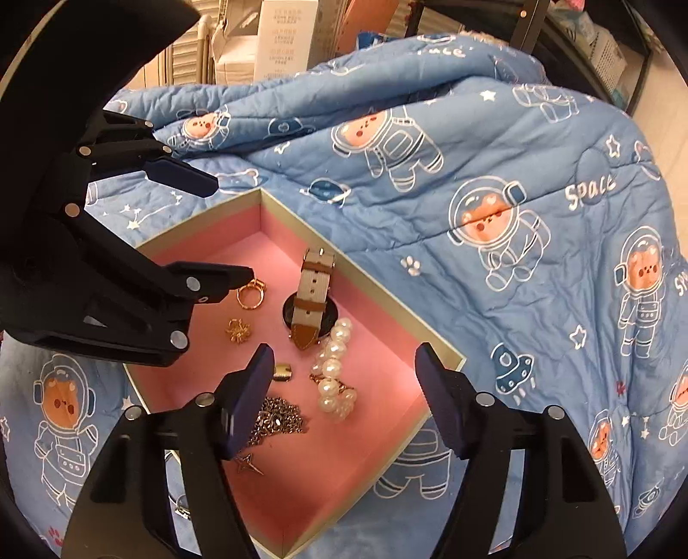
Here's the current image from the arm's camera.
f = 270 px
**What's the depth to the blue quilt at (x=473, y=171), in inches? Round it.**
The depth is 8 in.

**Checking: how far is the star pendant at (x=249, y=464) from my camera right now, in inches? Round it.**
About 5 in.

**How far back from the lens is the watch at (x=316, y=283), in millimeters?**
About 146 mm.

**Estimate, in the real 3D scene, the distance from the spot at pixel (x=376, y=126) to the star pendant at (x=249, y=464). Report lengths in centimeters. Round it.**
Roughly 28 cm.

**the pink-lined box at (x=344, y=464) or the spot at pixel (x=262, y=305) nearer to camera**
It's the pink-lined box at (x=344, y=464).

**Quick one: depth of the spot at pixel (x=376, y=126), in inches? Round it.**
The depth is 9 in.

